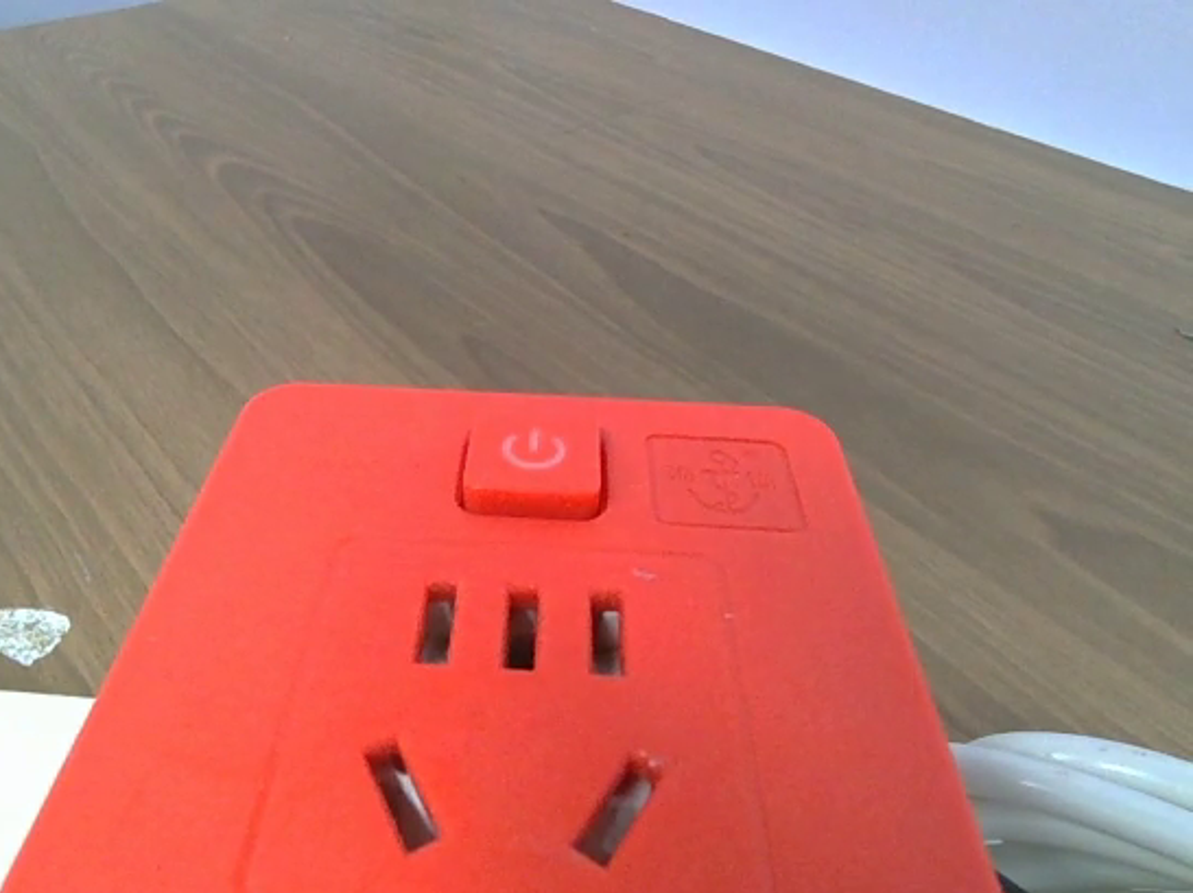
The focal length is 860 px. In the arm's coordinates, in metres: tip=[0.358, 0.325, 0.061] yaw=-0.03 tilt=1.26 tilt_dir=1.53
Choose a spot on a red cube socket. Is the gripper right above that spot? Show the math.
Red cube socket: pixel (516, 725)
Where the gripper would land: (501, 820)
Gap right in the picture ≈ 0.000 m
Gap up in the picture ≈ -0.014 m (measured in the arm's xy plane; from this camera angle, the point appears above the landing spot)
Picture right, in the arm's axes = (cos(yaw), sin(yaw)) = (cos(-0.03), sin(-0.03)) = (1.000, -0.030)
Picture up, in the arm's axes = (-sin(yaw), cos(yaw)) = (0.030, 1.000)
Move = gap right · picture right + gap up · picture up = 0.000 · (1.000, -0.030) + (-0.014) · (0.030, 1.000) = (0.000, -0.014) m
Target = tip + move = (0.358, 0.325) + (0.000, -0.014) = (0.358, 0.311) m
Length of the move = √(0.000² + (-0.014)²) = 0.014 m
Lined up (within 0.02 m)? 0.014 < 0.02, so yes
